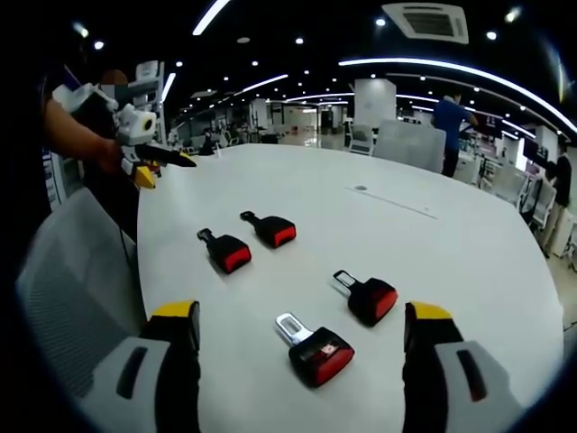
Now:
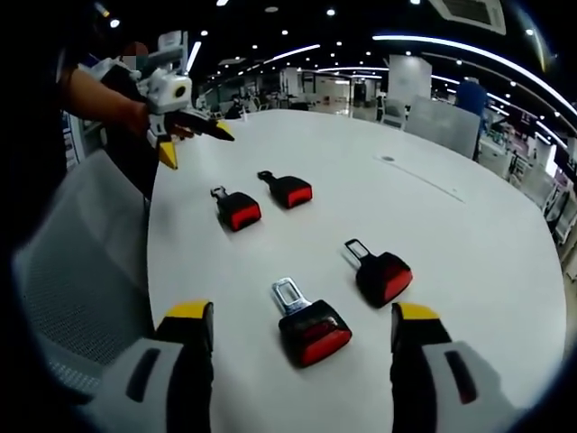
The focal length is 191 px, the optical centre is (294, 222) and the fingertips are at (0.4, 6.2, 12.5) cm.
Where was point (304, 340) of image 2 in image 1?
[314, 363]
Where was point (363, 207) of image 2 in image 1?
[344, 239]
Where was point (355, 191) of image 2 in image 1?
[334, 225]
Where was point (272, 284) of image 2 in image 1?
[274, 320]
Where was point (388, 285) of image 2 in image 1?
[377, 306]
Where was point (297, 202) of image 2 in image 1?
[283, 241]
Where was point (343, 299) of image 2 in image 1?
[339, 324]
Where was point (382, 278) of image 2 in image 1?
[371, 300]
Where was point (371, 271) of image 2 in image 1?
[361, 296]
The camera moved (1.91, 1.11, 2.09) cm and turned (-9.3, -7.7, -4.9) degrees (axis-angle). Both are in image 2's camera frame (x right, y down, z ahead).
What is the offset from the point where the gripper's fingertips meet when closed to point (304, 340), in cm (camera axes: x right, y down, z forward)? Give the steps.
In image 1: (314, 363)
Lens distortion: significant, but it mostly cancels in the depth
Corrected for the turn = (314, 363) rotated by (9.3, 7.7, 4.9) degrees = (327, 324)
Shift in x = 327 − 304 = 23 px
Pixels from centre = 327 − 294 = 33 px
Depth = (focal length × move right − pixels from centre × move ahead) / shift = (191 × 1.91 − 33 × 2.09) / 23 = (364.81 − 68.97) / 23 = 295.84 / 23 = 12.9 cm
Right of the camera ≈ 0.7 cm
Down from the camera ≈ 9.2 cm
From the fingertips = (right, down, depth) − fingertips = (0.7, 9.2, 12.9) − (0.4, 6.2, 12.5) = (0.3, 3.0, 0.4) cm
Is that point where the fingertips would close? no
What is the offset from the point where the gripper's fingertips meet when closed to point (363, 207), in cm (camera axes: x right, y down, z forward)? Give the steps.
In image 1: (344, 239)
Lens distortion: small
Corrected for the turn = (344, 239) rotated by (9.3, 7.7, 4.9) degrees = (372, 214)
Shift in x = 372 − 363 = 9 px, too small to triangulate
Estimated depth ≈ 30.1 cm
Right of the camera ≈ 11.4 cm
Down from the camera ≈ -2.5 cm
From the fingertips = (right, down, depth) − fingertips = (11.4, -2.5, 30.1) − (0.4, 6.2, 12.5) = (11.0, -8.7, 17.6) cm
Is that point where the fingertips would close? no
